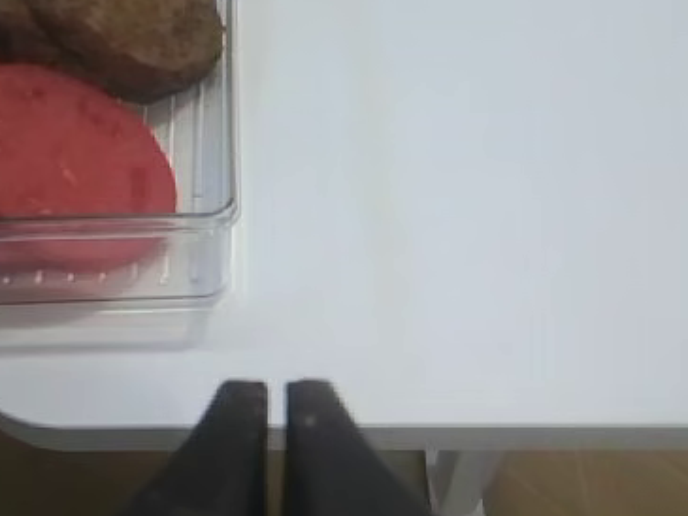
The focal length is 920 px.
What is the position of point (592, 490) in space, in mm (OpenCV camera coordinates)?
(303, 285, 1155)

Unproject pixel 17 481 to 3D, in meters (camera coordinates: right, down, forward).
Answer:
(-0.396, 0.272, 1.097)

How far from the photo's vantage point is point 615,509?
3.748ft

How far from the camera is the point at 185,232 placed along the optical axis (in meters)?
0.30

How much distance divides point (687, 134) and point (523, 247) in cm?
9.3

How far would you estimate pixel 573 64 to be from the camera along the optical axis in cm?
40.4

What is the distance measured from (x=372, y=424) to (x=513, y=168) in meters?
0.13

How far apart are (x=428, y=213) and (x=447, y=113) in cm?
5.4

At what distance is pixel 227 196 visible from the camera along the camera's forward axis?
349 millimetres

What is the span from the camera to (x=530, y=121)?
1.256ft

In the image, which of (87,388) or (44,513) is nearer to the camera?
(87,388)

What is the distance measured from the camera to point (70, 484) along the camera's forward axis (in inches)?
43.25

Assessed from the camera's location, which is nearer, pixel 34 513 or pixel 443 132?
pixel 443 132

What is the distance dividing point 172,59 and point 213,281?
0.10m

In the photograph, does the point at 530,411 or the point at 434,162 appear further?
the point at 434,162

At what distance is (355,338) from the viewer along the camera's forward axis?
1.038ft

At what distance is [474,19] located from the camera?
16.51 inches

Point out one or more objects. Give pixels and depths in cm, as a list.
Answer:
- white table (540, 100): 39.0 cm
